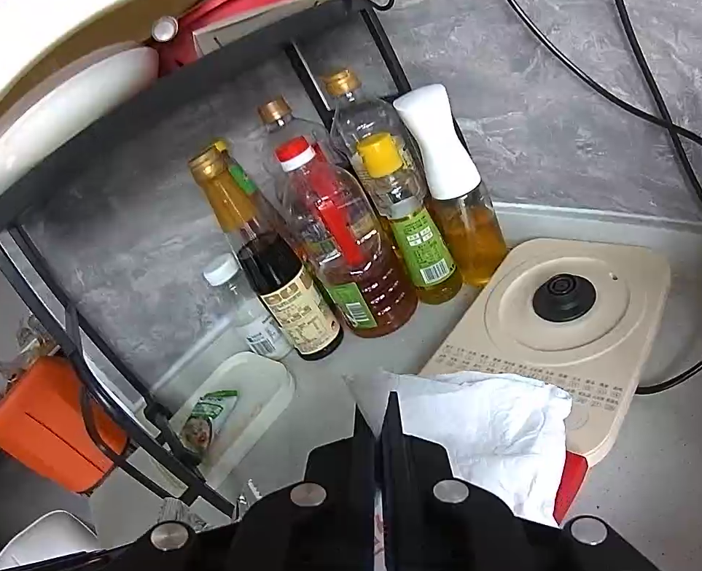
Is pixel column 329, row 72 in front of pixel column 212, row 442, as seen from the camera?
[a] No
[b] Yes
Answer:
[a]
Pixel column 84, row 486 — depth?
[a] 49 centimeters
[b] 82 centimeters
[c] 140 centimeters
Answer:
[c]
Please compute the straight-line distance between pixel column 212, row 442 and pixel column 111, row 325.
[a] 31 centimeters
[b] 18 centimeters
Answer:
[b]
